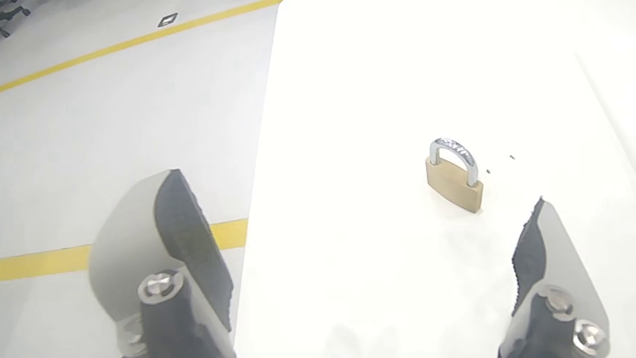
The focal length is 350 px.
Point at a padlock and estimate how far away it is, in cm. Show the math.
Pixel: (448, 179)
Edges: (429, 154), (482, 191)
Apparent span = √((482 - 429)² + (191 - 154)²) = 65 px
Physical span ≈ 4.6 cm
Distance = focal length · physical span / apparent span = 350 · 4.6 / 65 = 24.8 cm
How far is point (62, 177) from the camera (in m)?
1.647
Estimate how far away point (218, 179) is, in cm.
139.9
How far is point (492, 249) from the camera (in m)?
0.244
